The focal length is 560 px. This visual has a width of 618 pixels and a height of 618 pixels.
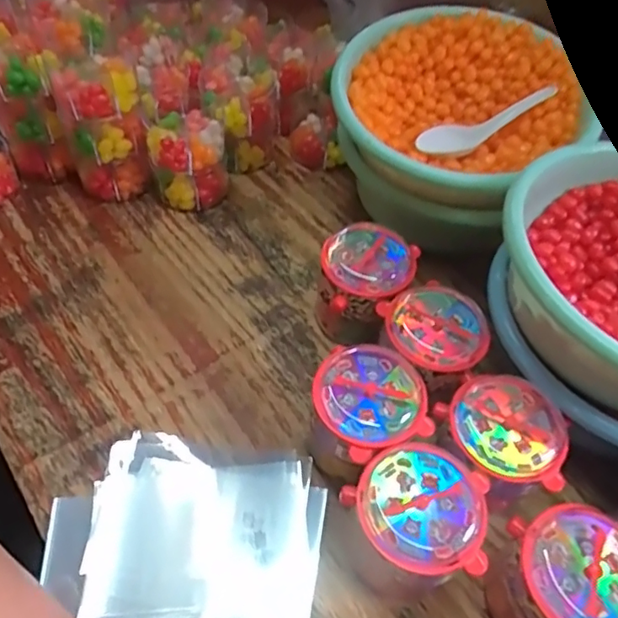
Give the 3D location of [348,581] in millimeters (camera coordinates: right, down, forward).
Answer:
(22, 156, 319)

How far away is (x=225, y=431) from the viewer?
0.369m

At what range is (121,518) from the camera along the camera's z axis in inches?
13.09

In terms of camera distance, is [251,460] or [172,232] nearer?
[251,460]

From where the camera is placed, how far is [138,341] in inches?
16.07

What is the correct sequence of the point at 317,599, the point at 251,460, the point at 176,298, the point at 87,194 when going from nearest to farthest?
the point at 317,599, the point at 251,460, the point at 176,298, the point at 87,194

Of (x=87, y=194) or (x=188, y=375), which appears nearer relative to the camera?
(x=188, y=375)

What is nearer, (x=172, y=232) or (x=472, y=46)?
(x=472, y=46)

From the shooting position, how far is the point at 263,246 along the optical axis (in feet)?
1.539

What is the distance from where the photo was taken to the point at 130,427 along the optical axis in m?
0.367

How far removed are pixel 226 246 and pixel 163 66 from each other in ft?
0.567

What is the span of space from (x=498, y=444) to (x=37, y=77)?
1.388 ft

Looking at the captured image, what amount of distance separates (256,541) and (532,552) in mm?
152

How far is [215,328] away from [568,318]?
0.789ft

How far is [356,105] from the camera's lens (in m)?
0.403

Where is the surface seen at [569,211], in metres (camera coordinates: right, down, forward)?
(0.173, -0.064, 0.369)

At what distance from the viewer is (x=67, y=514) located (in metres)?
0.331

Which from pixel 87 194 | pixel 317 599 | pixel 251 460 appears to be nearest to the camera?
pixel 317 599

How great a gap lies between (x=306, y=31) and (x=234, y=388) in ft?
1.342

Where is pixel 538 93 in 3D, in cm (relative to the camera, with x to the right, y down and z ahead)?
(16.7, -15.8, 40.7)

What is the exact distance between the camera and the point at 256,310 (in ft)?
1.411

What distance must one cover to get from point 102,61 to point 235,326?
8.68 inches

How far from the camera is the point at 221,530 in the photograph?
330 mm
